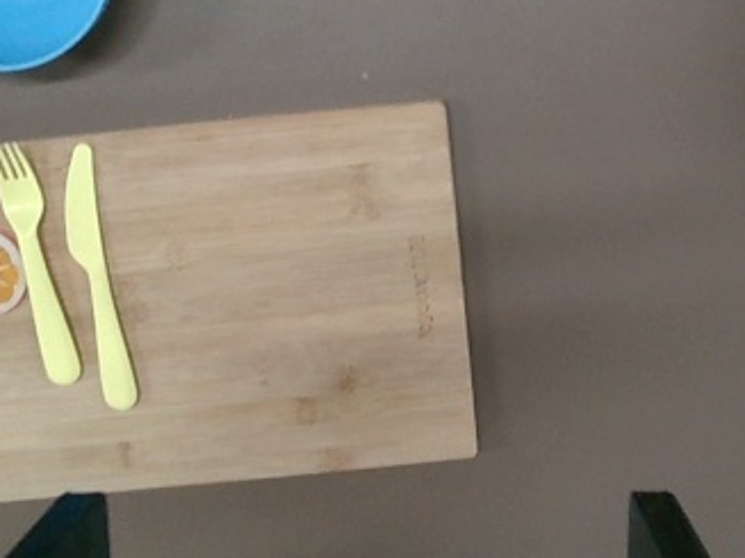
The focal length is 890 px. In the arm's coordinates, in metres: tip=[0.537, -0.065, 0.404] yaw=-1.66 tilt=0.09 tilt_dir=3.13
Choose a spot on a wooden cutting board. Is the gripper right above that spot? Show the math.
Wooden cutting board: pixel (285, 247)
Going straight down, the gripper lands at: (405, 163)
Offset right in the image ≈ -0.078 m
Offset up in the image ≈ -0.052 m
Image right, in the arm's axes = (cos(yaw), sin(yaw)) = (cos(-1.66), sin(-1.66)) = (-0.089, -0.996)
Image up, in the arm's axes = (-sin(yaw), cos(yaw)) = (0.996, -0.089)
Move = offset right × image right + offset up × image up = -0.078 × (-0.089, -0.996) + (-0.052) × (0.996, -0.089) = (-0.045, 0.082) m
Goal = tip + move = (0.537, -0.065) + (-0.045, 0.082) = (0.492, 0.017) m
Distance to move = √((-0.045)² + 0.082²) = 0.094 m
Lined up (within 0.02 m)? 0.094 ≥ 0.02, so no
